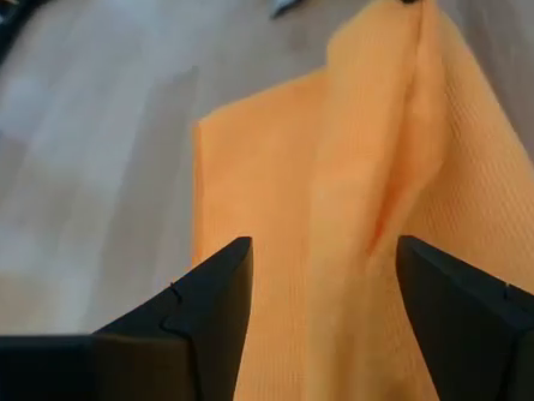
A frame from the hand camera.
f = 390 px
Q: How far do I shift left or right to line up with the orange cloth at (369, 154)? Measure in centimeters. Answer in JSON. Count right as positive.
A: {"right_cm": 2}
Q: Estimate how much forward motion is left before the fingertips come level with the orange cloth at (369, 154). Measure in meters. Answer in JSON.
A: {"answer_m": 0.05}
